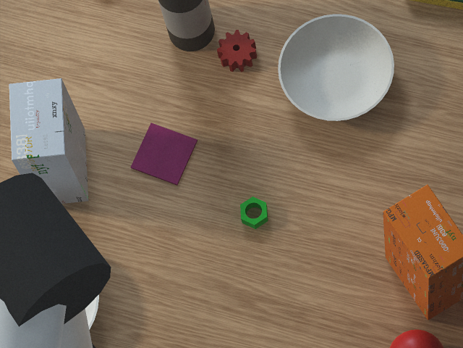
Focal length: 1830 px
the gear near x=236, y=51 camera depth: 2.3 m
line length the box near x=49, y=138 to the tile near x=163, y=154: 0.2 m
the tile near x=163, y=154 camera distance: 2.3 m
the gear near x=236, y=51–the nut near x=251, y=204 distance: 0.2 m
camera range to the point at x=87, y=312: 2.2 m
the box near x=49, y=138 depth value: 2.1 m
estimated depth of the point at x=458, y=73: 2.3 m
